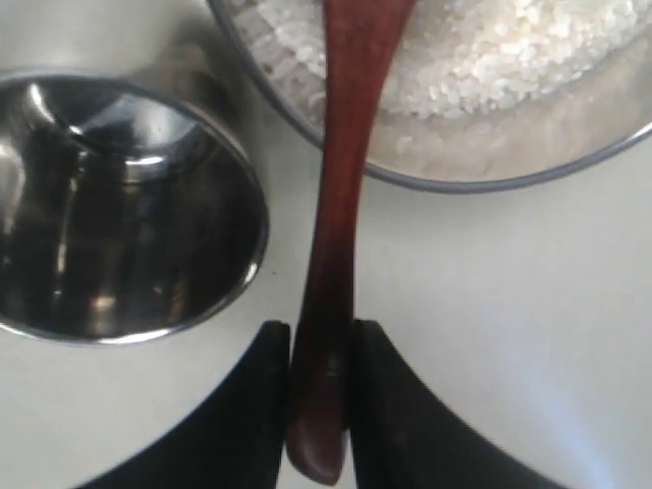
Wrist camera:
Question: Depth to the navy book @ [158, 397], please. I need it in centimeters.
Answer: There isn't a navy book in this view.

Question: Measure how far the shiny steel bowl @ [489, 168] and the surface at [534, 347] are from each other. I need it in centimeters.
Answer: About 20.7 cm.

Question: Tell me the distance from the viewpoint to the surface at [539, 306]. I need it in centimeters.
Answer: About 26.8 cm.

